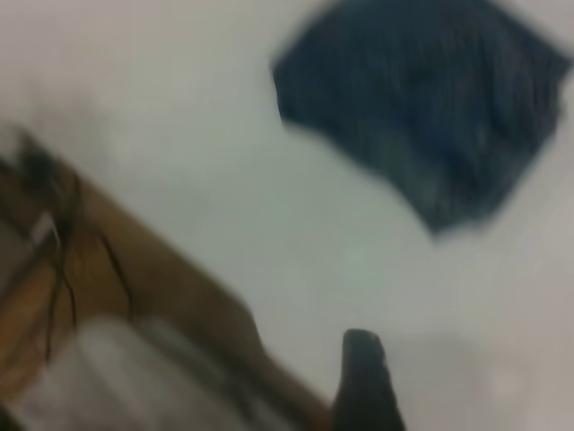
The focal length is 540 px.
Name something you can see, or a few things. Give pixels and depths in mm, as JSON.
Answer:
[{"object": "pants", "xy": [430, 108], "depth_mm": 508}]

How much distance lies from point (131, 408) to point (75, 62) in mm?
371

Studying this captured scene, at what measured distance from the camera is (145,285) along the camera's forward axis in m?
0.541

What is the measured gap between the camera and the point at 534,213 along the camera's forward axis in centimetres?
50.4

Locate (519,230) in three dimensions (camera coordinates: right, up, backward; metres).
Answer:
(0.217, -0.009, -0.503)

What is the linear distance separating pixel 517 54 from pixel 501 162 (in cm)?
10.9

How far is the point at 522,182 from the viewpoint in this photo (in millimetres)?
510

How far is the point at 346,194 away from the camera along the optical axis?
53.2 cm

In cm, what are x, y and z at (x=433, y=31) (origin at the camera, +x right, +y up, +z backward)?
(14.3, 17.8, -52.0)

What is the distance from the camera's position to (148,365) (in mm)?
523

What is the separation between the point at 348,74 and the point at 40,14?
0.360m

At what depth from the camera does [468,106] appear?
0.506 meters

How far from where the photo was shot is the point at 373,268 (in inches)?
20.23

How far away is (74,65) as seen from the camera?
1.985 feet

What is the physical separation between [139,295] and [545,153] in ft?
1.346
